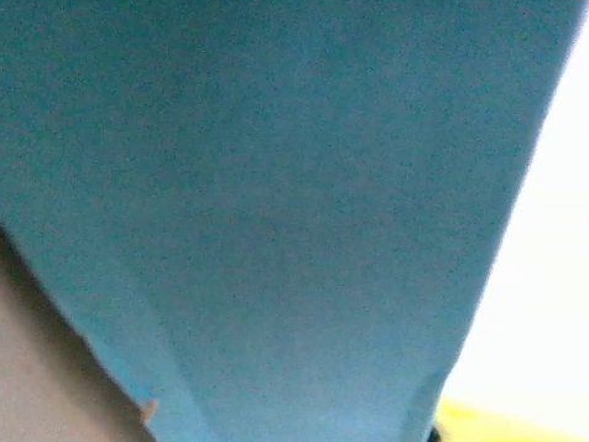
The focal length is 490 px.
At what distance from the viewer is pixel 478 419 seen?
77 millimetres

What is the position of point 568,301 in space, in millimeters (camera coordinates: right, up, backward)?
(127, -37, -233)

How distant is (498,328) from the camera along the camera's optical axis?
0.844 feet

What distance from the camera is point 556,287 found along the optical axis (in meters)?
0.227

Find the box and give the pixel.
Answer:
[267, 173]

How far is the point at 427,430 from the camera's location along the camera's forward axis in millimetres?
73

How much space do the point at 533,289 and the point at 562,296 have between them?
0.52 inches

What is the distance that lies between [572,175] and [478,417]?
0.135 m

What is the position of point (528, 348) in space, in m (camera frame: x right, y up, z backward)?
(0.124, -0.068, -0.266)

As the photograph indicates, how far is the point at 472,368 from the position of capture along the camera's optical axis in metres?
0.290

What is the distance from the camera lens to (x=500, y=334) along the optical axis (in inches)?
10.26

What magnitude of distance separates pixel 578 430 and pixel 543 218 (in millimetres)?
201

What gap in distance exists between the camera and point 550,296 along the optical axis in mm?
233

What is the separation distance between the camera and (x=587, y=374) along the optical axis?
10.76 inches
